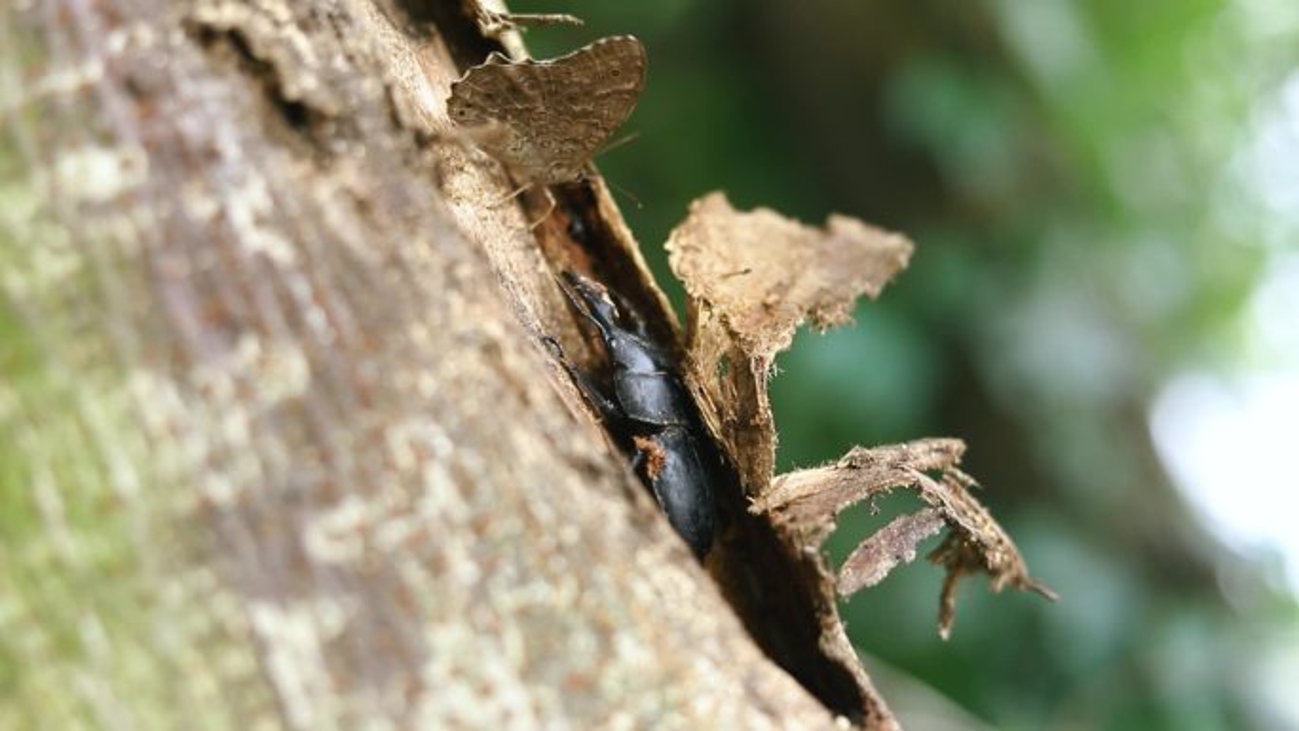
Would you say the curled bark flake at pixel [766, 308] lies more than 0.1 meters from where the camera is? Answer: yep
Quick one: depth of the brown moth at pixel [549, 107]? Answer: about 0.303 meters
Range to the point at [8, 272]? Answer: about 0.226 meters
Say the depth of the point at [63, 139]. Answer: about 0.229 meters
For this image, determine the depth of the point at [509, 473]. Answer: about 0.235 meters
Let me know the depth of the point at [800, 526]. Answer: about 0.279 meters
